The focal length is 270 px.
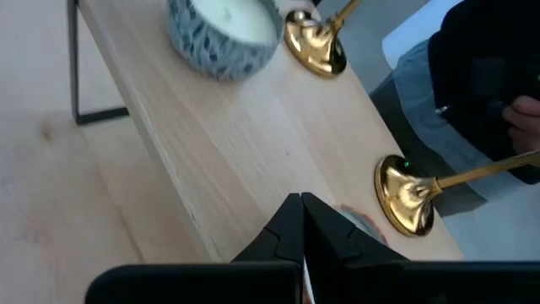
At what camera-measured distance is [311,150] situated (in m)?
0.182

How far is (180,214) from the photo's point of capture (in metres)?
0.127

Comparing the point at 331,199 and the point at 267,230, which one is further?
the point at 331,199

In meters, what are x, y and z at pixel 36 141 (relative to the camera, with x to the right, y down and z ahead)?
(-0.196, -0.011, 0.225)

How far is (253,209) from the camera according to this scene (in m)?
0.141

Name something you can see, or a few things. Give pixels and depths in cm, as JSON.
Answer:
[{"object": "blue patterned jar", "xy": [224, 30], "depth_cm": 12.8}]

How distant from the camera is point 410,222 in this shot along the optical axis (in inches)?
7.85

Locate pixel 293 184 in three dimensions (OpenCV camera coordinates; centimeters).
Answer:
(1.3, 1.8, 16.2)

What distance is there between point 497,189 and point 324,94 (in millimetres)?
656

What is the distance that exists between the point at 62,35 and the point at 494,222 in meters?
2.813

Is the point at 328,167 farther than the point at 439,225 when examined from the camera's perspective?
No

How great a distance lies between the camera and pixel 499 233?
2.115 m

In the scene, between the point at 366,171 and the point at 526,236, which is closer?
the point at 366,171

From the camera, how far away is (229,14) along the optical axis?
0.454ft

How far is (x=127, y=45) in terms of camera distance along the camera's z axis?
13.8 centimetres

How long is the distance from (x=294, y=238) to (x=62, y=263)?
222 millimetres

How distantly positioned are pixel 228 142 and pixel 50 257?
0.174 m

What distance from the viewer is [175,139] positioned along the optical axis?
13.3cm
